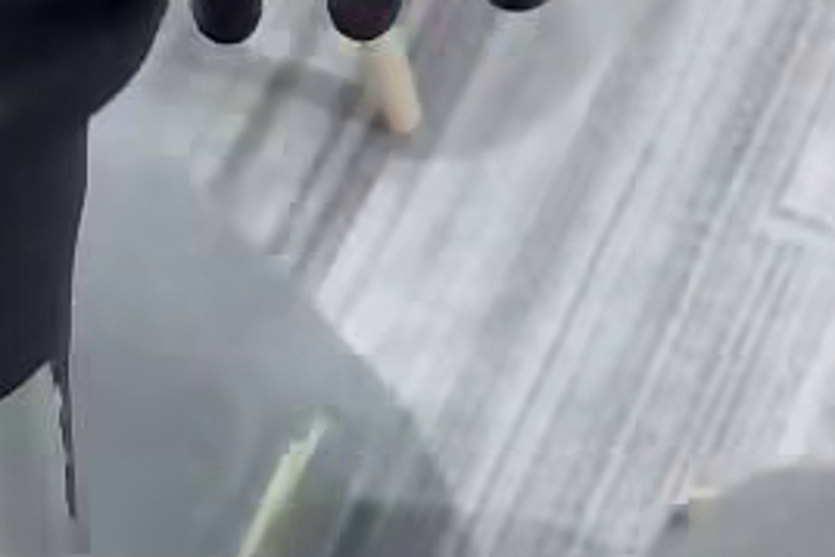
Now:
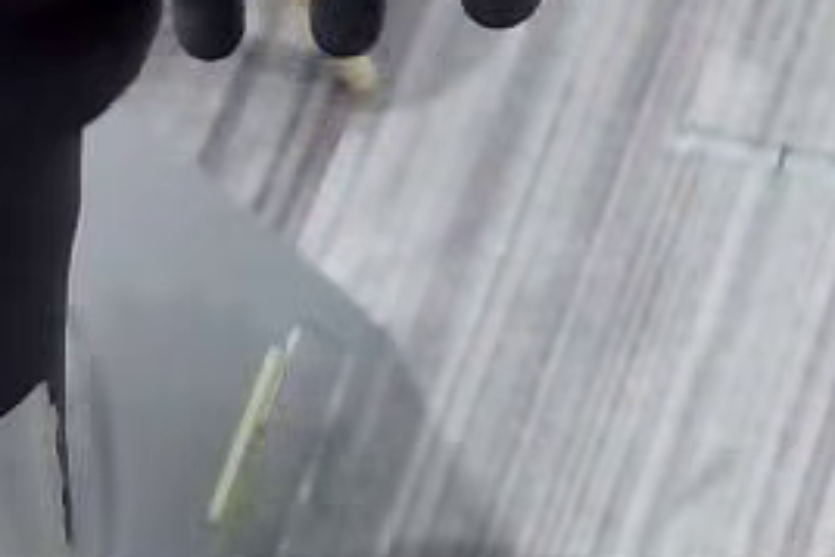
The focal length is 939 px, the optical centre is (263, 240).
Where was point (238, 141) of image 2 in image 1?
[256, 173]
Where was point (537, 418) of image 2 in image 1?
[583, 539]
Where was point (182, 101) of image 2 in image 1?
[198, 122]
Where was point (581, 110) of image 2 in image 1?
[657, 181]
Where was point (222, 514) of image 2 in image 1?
out of view
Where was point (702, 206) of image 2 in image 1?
[795, 309]
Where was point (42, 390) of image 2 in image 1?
on the gripper
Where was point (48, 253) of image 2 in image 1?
on the gripper
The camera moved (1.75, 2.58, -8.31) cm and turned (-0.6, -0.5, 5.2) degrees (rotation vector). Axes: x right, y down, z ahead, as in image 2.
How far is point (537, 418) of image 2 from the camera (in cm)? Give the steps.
Match in image 1: (583, 539)
Lens distortion: small
Without the rotation = (583, 539) rotated by (0.6, 0.5, -5.2) degrees = (617, 499)
Parallax in y = 499 - 418 = 81 px
Pixels from centre = 499 - 240 = 259 px
Depth = (focal length * move down - pixels from centre * move ahead) / parallax = (939 * 2.58 - 259 * (-8.31)) / 81 = (2422.62 - (-2152.29)) / 81 = 4574.91 / 81 = 56.5 cm
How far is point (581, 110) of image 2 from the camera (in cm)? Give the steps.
Match in image 1: (657, 181)
Lens distortion: small
Without the rotation = (657, 181) rotated by (0.6, 0.5, -5.2) degrees = (660, 135)
Parallax in x = 660 - 581 = 79 px
Pixels from centre = 660 - 263 = 397 px
Depth = (focal length * move right - pixels from centre * move ahead) / parallax = (939 * 1.75 - 397 * (-8.31)) / 79 = (1643.25 - (-3299.07)) / 79 = 4942.32 / 79 = 62.6 cm
